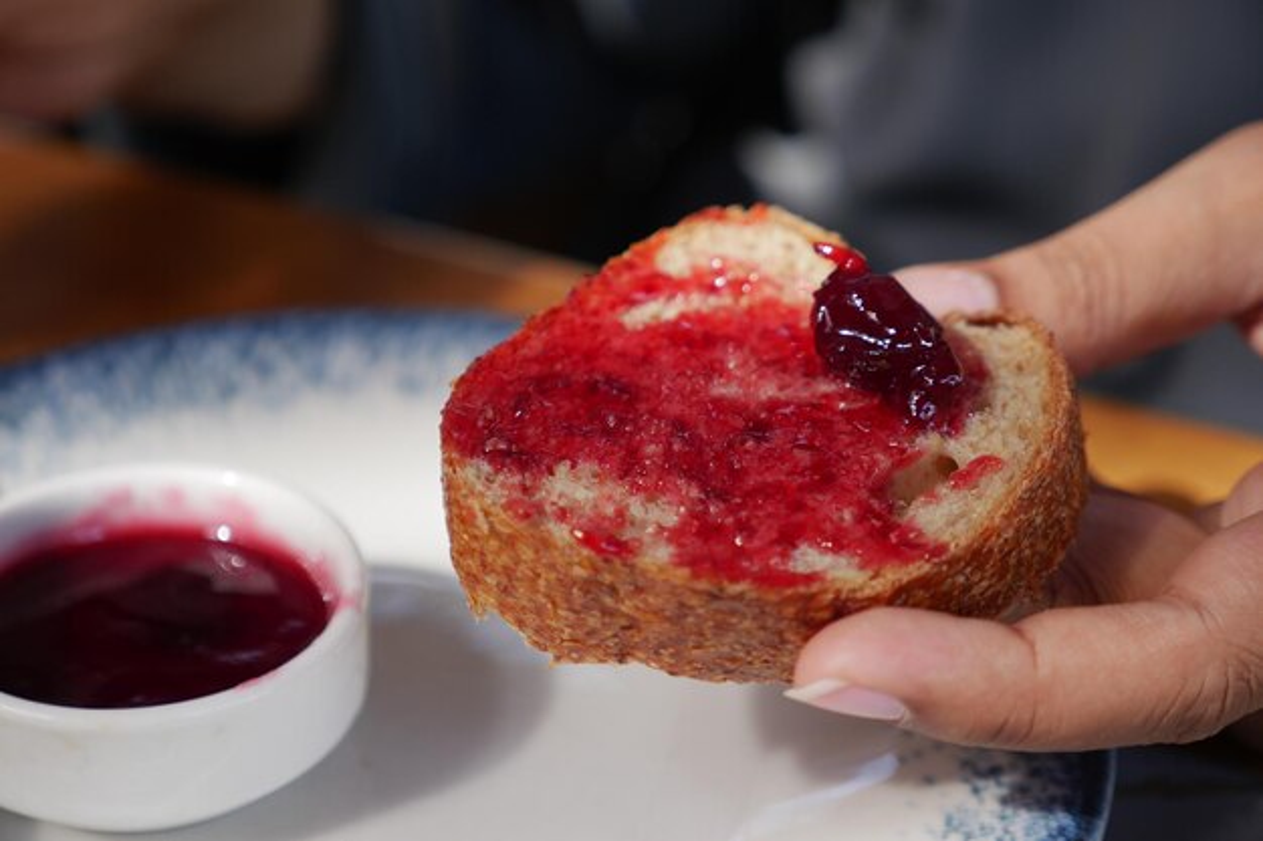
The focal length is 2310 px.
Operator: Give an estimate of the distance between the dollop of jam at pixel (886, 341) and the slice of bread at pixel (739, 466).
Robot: Roughly 25 millimetres.
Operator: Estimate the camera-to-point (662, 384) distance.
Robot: Roughly 299 millimetres.
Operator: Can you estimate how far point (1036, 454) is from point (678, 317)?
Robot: Roughly 56 millimetres.
